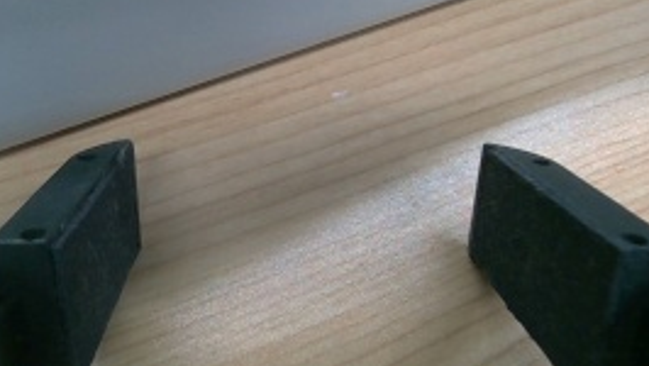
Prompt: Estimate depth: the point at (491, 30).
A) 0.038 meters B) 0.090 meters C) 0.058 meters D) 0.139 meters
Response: D)

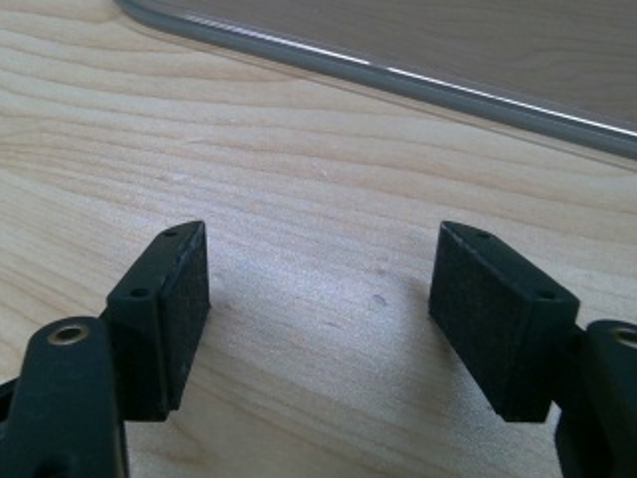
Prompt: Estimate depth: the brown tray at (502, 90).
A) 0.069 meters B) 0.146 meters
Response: B)

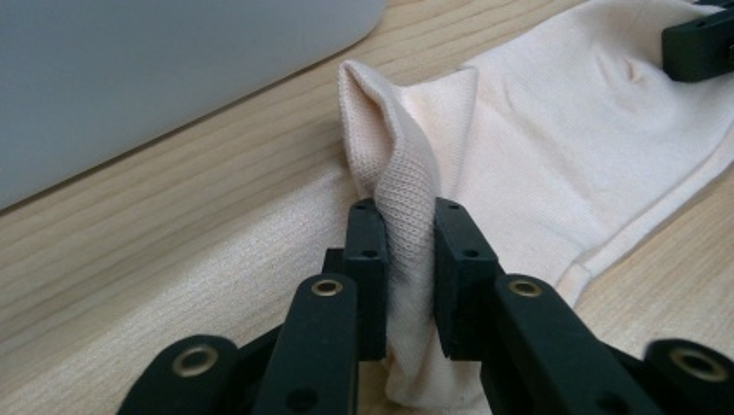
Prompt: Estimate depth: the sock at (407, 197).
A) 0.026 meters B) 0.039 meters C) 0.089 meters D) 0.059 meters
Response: C)

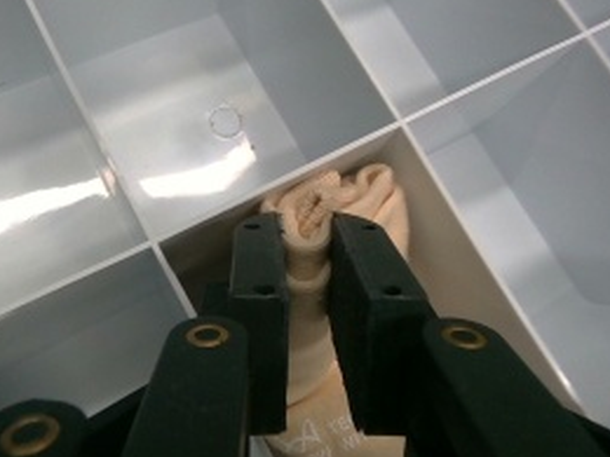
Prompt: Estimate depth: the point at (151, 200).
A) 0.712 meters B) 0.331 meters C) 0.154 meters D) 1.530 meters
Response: C)

